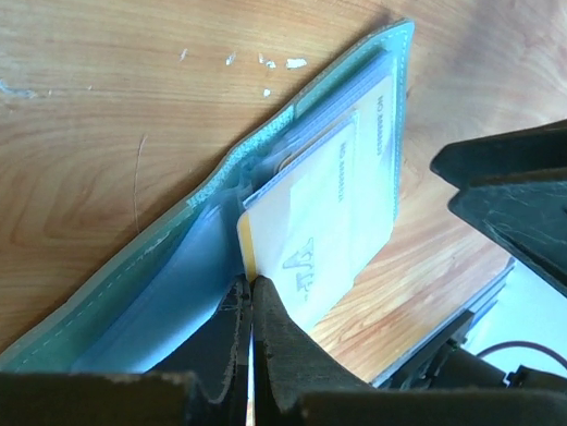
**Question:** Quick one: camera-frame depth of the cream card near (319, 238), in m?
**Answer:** around 0.166 m

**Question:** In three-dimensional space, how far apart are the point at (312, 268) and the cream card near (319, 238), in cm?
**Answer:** around 1.3 cm

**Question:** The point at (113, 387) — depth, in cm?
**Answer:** around 3.1 cm

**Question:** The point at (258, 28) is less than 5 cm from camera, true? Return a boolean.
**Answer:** false

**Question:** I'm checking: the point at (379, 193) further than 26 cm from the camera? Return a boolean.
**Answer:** false

